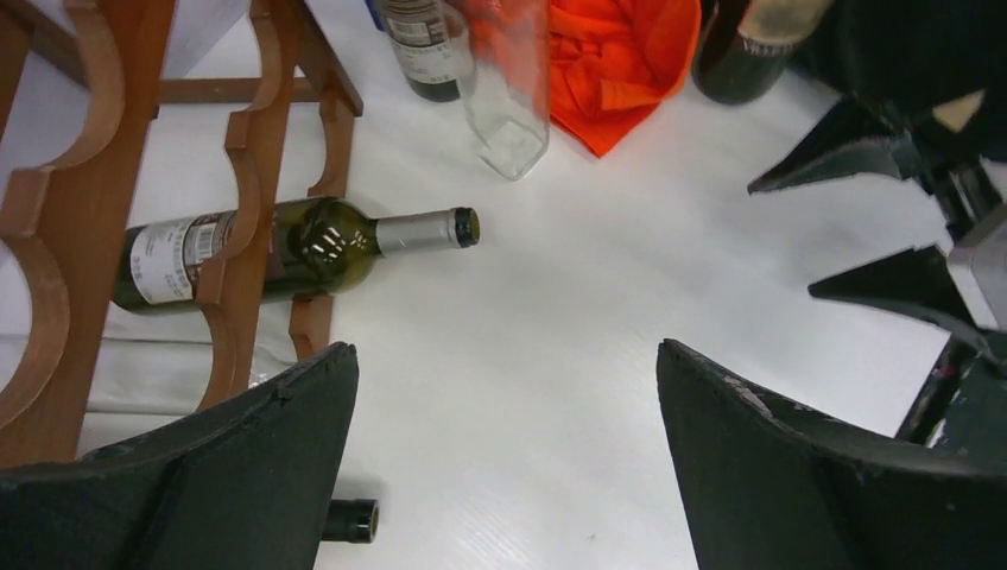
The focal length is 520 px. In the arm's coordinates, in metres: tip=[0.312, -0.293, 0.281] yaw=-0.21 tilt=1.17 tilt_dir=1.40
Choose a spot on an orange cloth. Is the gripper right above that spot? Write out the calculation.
Orange cloth: pixel (624, 40)
Going straight down, the gripper lands at: (539, 405)
Error right in the image ≈ 0.081 m
Error up in the image ≈ 0.301 m
Image right, in the arm's axes = (cos(yaw), sin(yaw)) = (cos(-0.21), sin(-0.21)) = (0.978, -0.208)
Image up, in the arm's axes = (-sin(yaw), cos(yaw)) = (0.208, 0.978)
Move = error right * image right + error up * image up = 0.081 * (0.978, -0.208) + 0.301 * (0.208, 0.978) = (0.142, 0.278) m
Goal = tip + move = (0.312, -0.293) + (0.142, 0.278) = (0.454, -0.015) m
Length of the move = sqrt(0.142^2 + 0.278^2) = 0.312 m
Lined up (within 0.02 m)? 0.312 >= 0.02, so no
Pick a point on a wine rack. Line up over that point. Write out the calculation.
Wine rack: pixel (64, 213)
Going straight down, the gripper lands at: (539, 405)
Error right in the image ≈ -0.165 m
Error up in the image ≈ 0.056 m
Image right, in the arm's axes = (cos(yaw), sin(yaw)) = (cos(-0.21), sin(-0.21)) = (0.978, -0.208)
Image up, in the arm's axes = (-sin(yaw), cos(yaw)) = (0.208, 0.978)
Move = error right * image right + error up * image up = -0.165 * (0.978, -0.208) + 0.056 * (0.208, 0.978) = (-0.150, 0.089) m
Goal = tip + move = (0.312, -0.293) + (-0.150, 0.089) = (0.162, -0.204) m
Length of the move = sqrt((-0.150)^2 + 0.089^2) = 0.174 m
Lined up before the move (within 0.02 m)? 0.174 >= 0.02, so no
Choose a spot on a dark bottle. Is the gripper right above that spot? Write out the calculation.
Dark bottle: pixel (431, 56)
Going straight down, the gripper lands at: (539, 405)
Error right in the image ≈ -0.078 m
Error up in the image ≈ 0.268 m
Image right, in the arm's axes = (cos(yaw), sin(yaw)) = (cos(-0.21), sin(-0.21)) = (0.978, -0.208)
Image up, in the arm's axes = (-sin(yaw), cos(yaw)) = (0.208, 0.978)
Move = error right * image right + error up * image up = -0.078 * (0.978, -0.208) + 0.268 * (0.208, 0.978) = (-0.021, 0.278) m
Goal = tip + move = (0.312, -0.293) + (-0.021, 0.278) = (0.291, -0.015) m
Length of the move = sqrt((-0.021)^2 + 0.278^2) = 0.279 m
Lined up (within 0.02 m)? 0.279 >= 0.02, so no
